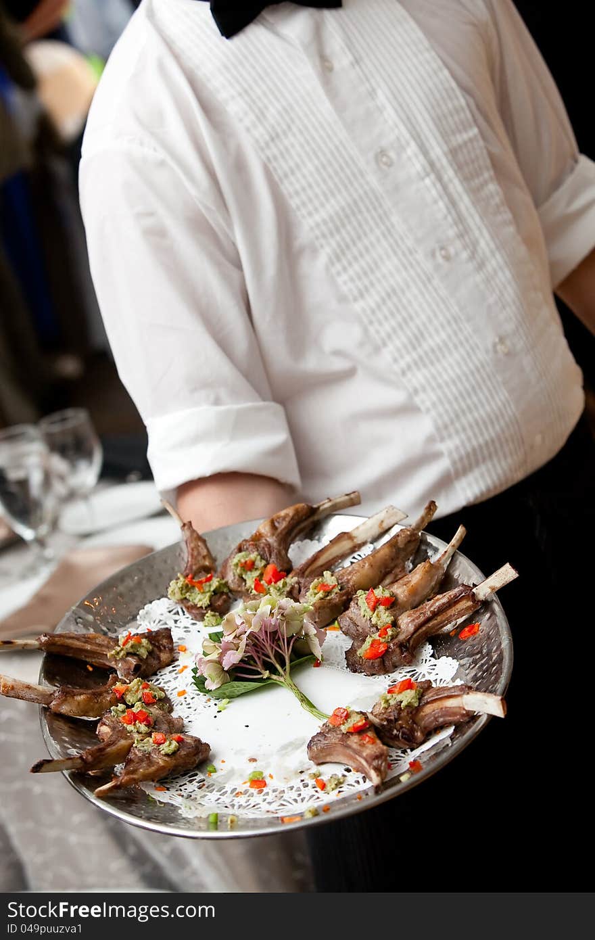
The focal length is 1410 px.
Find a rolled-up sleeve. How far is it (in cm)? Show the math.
Pixel: (178, 322)
Edges: (113, 144), (235, 471)
Size in pixels = √((235 − 113)² + (471 − 144)²) = 349 px
Actual size ≈ 31.9 cm
Depth = focal length × actual size / size in pixels = 1410 × 31.9 / 349 = 128.9 cm
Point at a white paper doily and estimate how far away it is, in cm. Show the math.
Pixel: (271, 725)
Edges: (186, 732), (451, 728)
Size in pixels = √((451 − 186)² + (732 − 728)²) = 265 px
Actual size ≈ 19.8 cm
Depth = focal length × actual size / size in pixels = 1410 × 19.8 / 265 = 105.4 cm
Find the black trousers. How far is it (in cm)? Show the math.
Pixel: (524, 749)
Edges: (448, 888), (584, 422)
Size in pixels = √((584 − 448)² + (888 − 422)²) = 485 px
Actual size ≈ 50.1 cm
Depth = focal length × actual size / size in pixels = 1410 × 50.1 / 485 = 145.7 cm
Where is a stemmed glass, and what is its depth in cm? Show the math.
Pixel: (74, 453)
Edges: (65, 409), (91, 522)
Size in pixels = √((91 − 65)² + (522 − 409)²) = 116 px
Actual size ≈ 14.9 cm
Depth = focal length × actual size / size in pixels = 1410 × 14.9 / 116 = 181.1 cm
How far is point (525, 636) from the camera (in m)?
1.453
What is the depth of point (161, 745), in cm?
102.9
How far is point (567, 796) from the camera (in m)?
1.500
